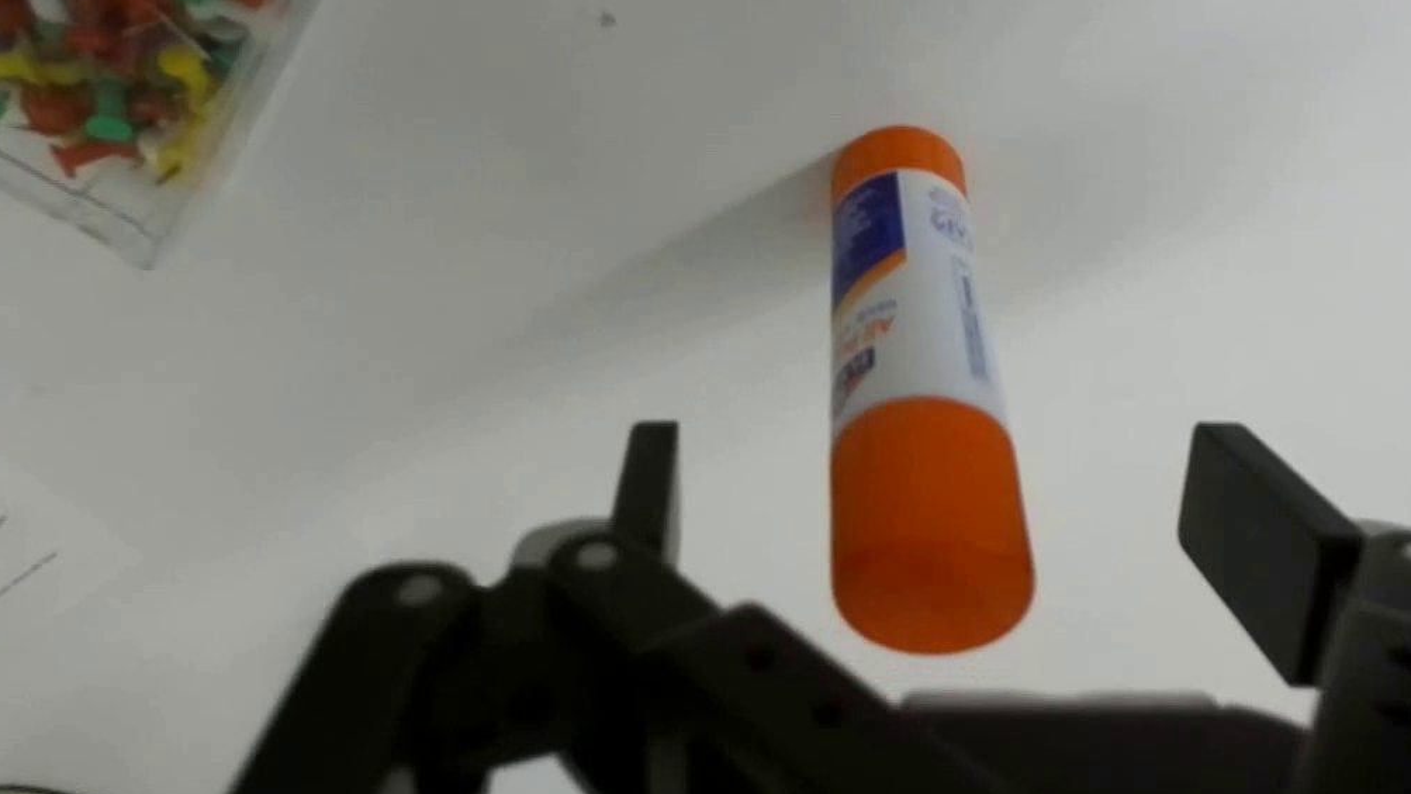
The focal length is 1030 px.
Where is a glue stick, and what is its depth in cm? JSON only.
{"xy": [926, 494], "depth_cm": 13.3}
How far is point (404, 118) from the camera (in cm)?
20.7
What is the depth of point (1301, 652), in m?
0.13
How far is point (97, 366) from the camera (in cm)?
25.8
